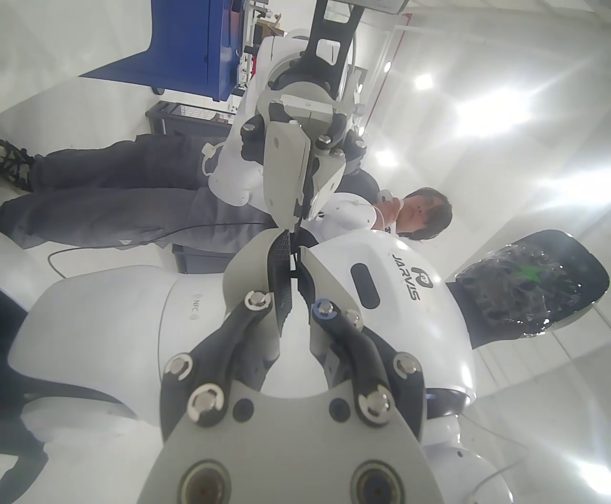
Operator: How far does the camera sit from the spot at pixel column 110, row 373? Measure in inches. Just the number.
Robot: 9.7
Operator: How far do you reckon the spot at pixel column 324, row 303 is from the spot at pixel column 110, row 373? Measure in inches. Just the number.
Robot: 11.7
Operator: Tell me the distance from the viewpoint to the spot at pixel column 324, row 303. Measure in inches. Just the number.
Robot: 3.6
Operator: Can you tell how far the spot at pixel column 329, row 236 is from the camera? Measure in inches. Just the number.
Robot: 20.1
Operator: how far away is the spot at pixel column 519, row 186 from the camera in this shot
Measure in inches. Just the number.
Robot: 139.6
